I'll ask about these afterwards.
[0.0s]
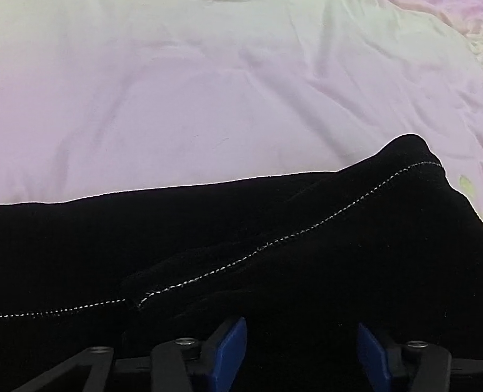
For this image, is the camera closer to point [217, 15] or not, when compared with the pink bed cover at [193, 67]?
no
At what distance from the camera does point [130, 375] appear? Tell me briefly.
I'd estimate 8.7 centimetres.
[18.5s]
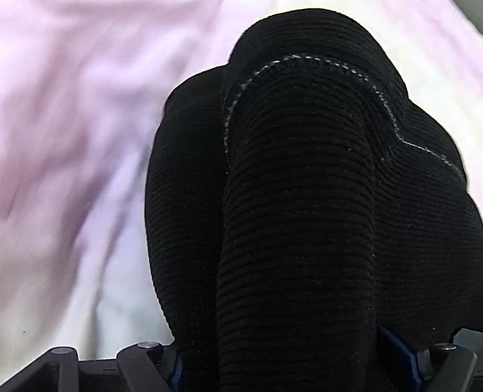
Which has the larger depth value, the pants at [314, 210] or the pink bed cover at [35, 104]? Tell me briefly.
My answer is the pink bed cover.
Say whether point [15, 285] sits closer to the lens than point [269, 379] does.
no
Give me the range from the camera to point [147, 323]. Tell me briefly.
Somewhere near 16.3 centimetres.
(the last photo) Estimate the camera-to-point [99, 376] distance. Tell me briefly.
8.4 centimetres or so.
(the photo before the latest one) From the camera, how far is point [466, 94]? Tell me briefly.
Close to 38.6 centimetres.
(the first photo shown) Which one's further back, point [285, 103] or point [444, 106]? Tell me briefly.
It would be point [444, 106].
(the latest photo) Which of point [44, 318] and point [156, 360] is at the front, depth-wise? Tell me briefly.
Should be point [156, 360].
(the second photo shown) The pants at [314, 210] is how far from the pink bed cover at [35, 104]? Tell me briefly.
Around 14.3 centimetres, point to point.
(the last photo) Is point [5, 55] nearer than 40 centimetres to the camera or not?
yes
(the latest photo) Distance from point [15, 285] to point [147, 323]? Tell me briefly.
About 6.1 centimetres, straight-line.
